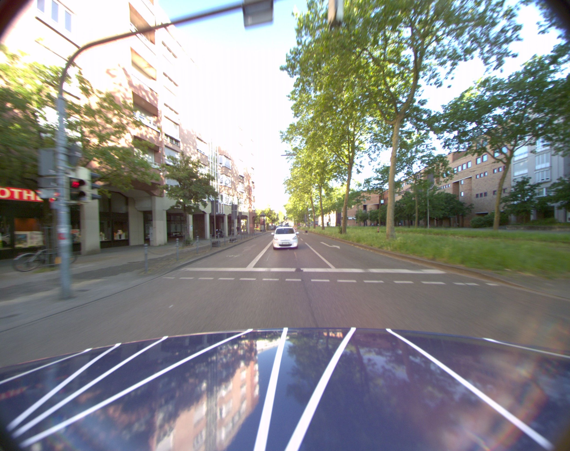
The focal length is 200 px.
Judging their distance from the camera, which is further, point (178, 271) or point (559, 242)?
point (559, 242)

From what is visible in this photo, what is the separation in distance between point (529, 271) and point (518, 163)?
48.7m

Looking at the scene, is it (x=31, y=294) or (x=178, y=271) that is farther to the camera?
(x=178, y=271)

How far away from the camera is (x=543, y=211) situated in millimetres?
29490

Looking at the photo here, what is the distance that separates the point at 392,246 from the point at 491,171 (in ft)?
167

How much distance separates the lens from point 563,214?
29457 millimetres

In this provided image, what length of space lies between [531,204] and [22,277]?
4999 cm

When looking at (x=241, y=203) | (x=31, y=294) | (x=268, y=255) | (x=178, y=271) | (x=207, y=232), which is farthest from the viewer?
(x=241, y=203)

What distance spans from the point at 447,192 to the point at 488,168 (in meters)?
8.16

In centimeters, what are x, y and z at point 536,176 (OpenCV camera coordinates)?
(4075, -836, 3254)

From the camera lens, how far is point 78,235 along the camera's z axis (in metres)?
14.0

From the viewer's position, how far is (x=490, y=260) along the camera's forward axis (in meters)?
5.88

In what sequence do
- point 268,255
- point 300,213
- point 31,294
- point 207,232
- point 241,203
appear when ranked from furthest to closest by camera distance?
1. point 300,213
2. point 241,203
3. point 207,232
4. point 268,255
5. point 31,294

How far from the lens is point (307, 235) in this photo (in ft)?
95.0

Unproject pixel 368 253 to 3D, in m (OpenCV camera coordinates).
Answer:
(4.51, 1.38, 10.97)

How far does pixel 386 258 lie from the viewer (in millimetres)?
9145

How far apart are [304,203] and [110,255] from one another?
4848 cm

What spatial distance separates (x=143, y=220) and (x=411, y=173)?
33261mm

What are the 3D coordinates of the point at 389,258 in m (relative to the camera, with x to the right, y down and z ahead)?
(4.62, 1.39, 8.96)

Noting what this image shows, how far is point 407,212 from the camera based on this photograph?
151ft

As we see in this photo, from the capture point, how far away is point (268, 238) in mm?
25516

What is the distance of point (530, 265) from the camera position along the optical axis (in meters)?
5.42

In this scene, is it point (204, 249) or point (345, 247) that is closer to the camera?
point (345, 247)
